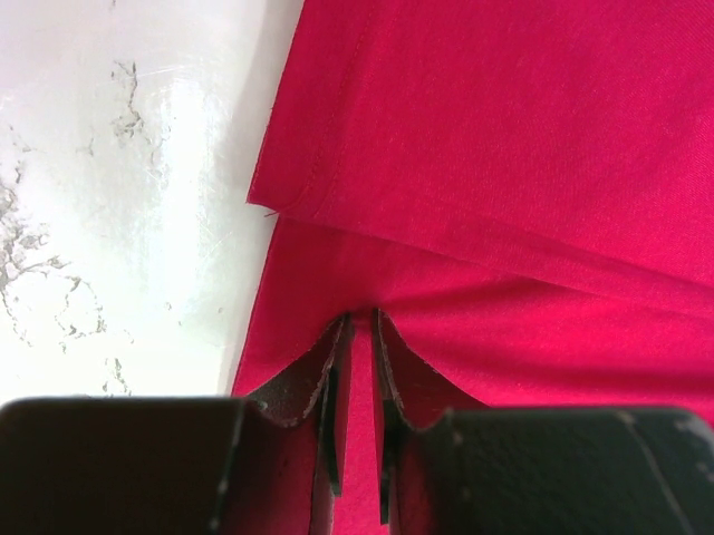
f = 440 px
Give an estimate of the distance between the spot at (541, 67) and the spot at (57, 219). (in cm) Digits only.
14.7
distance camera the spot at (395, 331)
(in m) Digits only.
0.128
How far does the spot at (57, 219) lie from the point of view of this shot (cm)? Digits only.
12.2
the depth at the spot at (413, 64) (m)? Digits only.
0.122
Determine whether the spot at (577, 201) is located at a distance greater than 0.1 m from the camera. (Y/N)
Y
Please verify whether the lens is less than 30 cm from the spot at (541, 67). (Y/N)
Y
